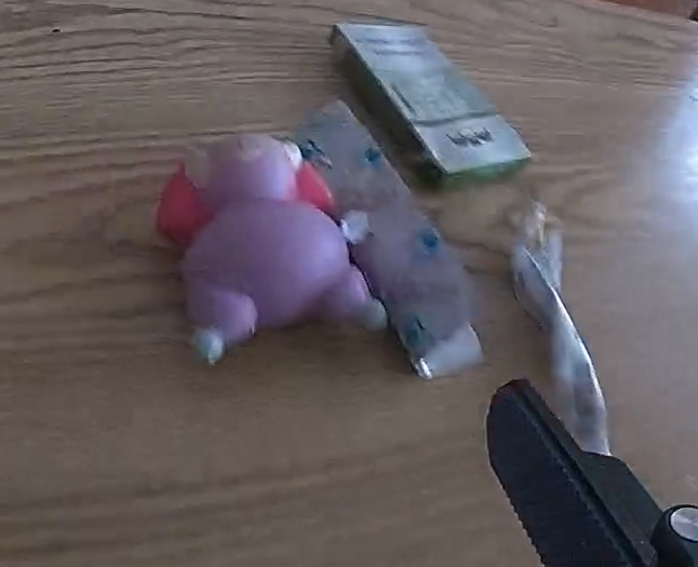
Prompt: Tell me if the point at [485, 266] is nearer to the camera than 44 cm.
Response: Yes.

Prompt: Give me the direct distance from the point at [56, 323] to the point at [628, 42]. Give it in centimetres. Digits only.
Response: 43.0

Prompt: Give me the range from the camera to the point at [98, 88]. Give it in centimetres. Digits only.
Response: 27.0

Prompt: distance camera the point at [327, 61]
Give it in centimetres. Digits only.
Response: 32.3

